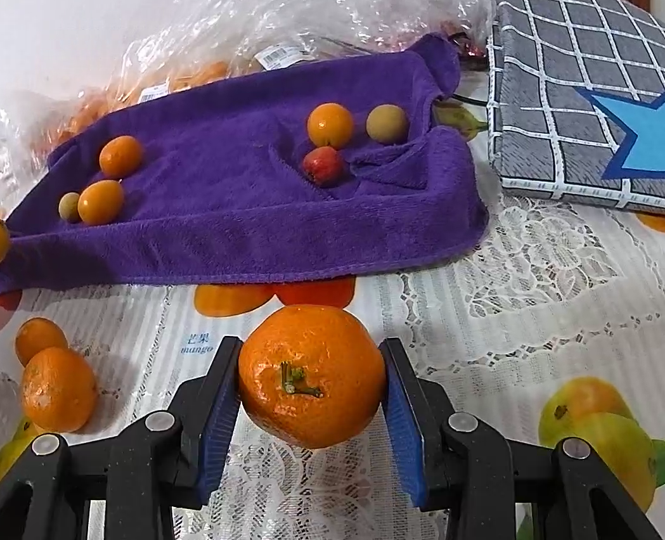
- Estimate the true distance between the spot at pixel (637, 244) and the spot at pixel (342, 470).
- ~17.3 centimeters
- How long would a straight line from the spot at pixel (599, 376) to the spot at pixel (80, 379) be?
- ~21.7 centimeters
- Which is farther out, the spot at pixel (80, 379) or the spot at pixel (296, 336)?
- The spot at pixel (80, 379)
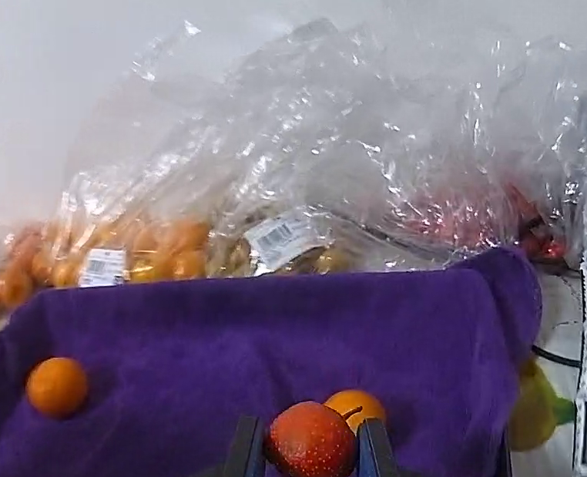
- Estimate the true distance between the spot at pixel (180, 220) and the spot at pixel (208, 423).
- ~19.2 centimeters
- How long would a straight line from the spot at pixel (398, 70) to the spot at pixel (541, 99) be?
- ~8.2 centimeters
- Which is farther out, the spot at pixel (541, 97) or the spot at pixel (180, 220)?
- The spot at pixel (180, 220)
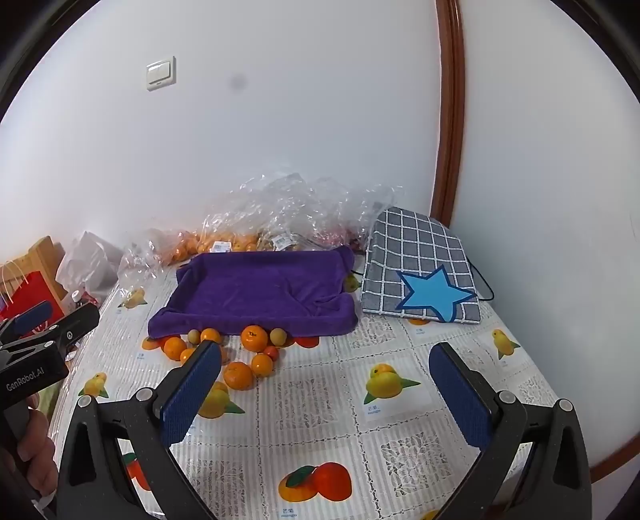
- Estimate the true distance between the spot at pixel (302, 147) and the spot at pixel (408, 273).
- ~41.9 centimeters
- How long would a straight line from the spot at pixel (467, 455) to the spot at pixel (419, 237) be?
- ~47.3 centimeters
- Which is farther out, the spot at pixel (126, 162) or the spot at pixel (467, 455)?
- The spot at pixel (126, 162)
